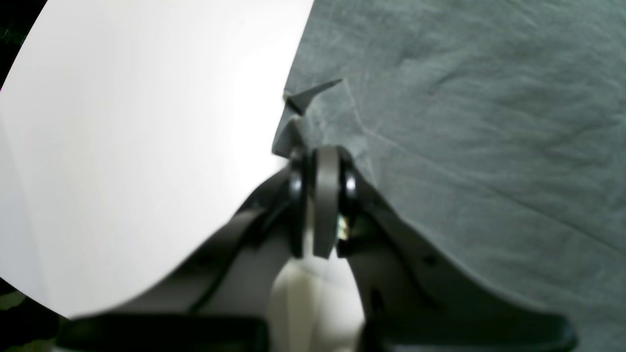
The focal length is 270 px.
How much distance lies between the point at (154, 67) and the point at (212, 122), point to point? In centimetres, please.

5.9 centimeters

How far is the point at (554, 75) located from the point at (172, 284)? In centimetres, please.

28.1 centimeters

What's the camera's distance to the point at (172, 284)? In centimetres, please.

5.5 centimeters

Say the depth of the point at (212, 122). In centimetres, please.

18.8 centimeters

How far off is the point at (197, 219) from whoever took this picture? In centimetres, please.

18.2 centimeters

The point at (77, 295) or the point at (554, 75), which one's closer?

the point at (77, 295)

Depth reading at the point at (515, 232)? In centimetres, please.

19.2 centimeters

